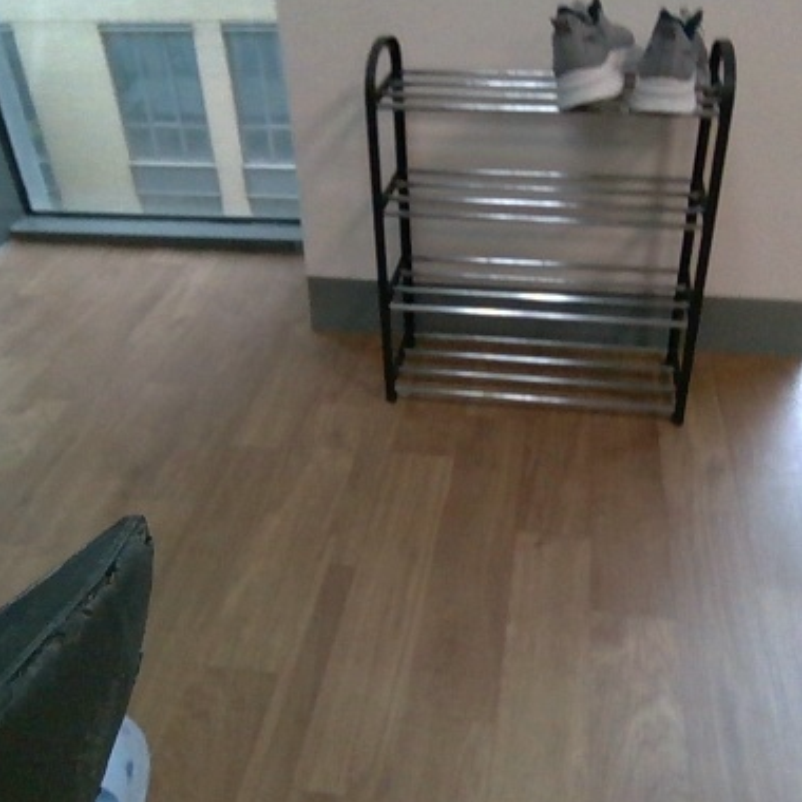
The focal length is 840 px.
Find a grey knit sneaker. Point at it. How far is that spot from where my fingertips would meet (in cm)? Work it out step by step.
Where the fingertips would meet: pixel (499, 547), depth ≈ 10.0 cm
Grey knit sneaker: pixel (589, 79), depth ≈ 105.5 cm
Forward = object depth − fingertip depth = 105.5 − 10.0 = 95.5 cm
Right of the fingertips ≈ 18.9 cm
Down from the fingertips ≈ -37.4 cm
Straight-line distance = √(forward² + right² + down²) = √(95.5² + 18.9² + (-37.4)²) = 104.3 cm
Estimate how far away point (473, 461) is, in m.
1.21
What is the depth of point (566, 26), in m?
1.07
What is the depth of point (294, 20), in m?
1.25
